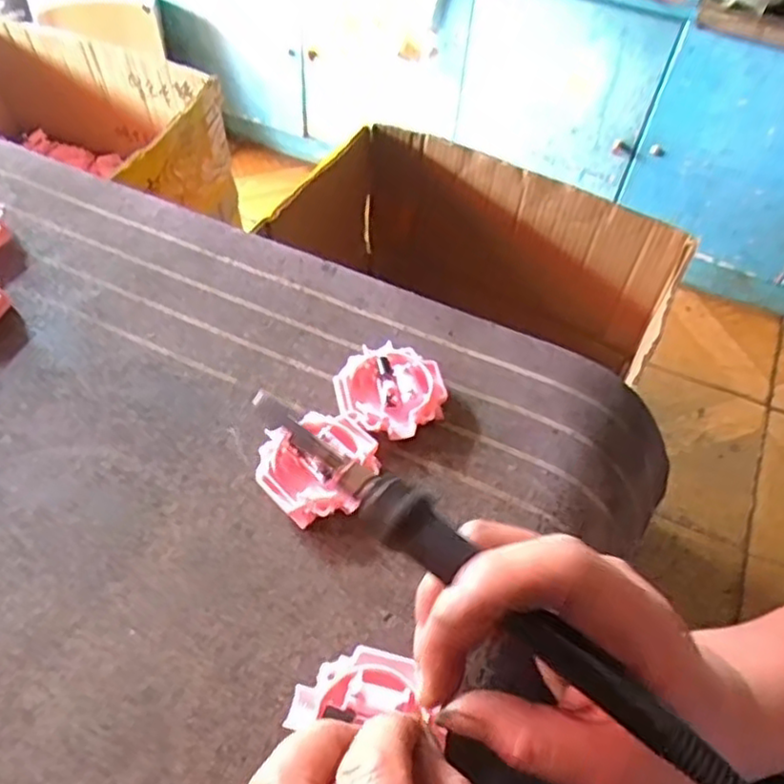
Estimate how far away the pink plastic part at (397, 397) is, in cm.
34.4
